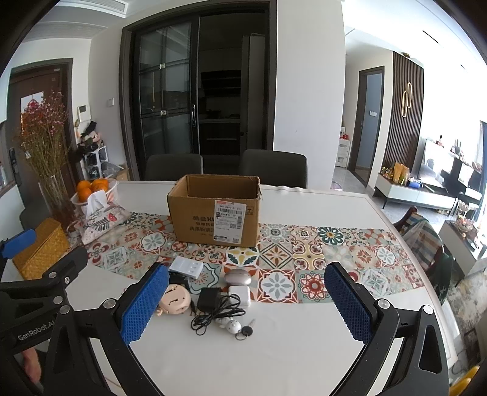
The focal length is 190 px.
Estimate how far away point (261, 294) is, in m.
0.39
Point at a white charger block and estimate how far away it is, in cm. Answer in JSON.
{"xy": [188, 267], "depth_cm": 42.8}
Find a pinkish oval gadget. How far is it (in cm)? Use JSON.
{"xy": [176, 298], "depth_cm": 33.1}
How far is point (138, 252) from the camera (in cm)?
47.9
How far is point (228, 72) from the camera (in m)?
2.36
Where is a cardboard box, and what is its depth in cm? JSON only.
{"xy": [193, 199], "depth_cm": 44.2}
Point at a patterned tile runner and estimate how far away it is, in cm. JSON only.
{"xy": [288, 261], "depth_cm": 47.2}
